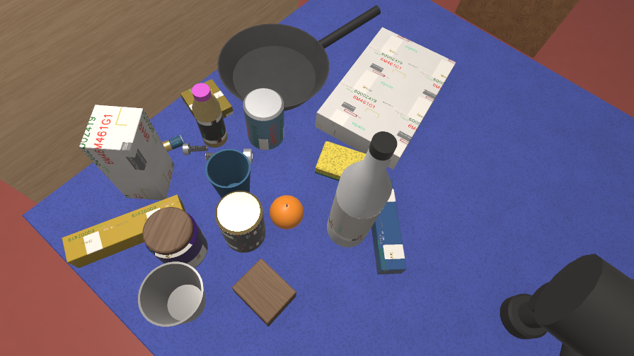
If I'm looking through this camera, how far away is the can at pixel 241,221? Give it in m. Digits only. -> 0.580
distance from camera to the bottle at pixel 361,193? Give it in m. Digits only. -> 0.505
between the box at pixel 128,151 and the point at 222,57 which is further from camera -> point at 222,57
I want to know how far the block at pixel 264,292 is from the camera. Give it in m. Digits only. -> 0.595
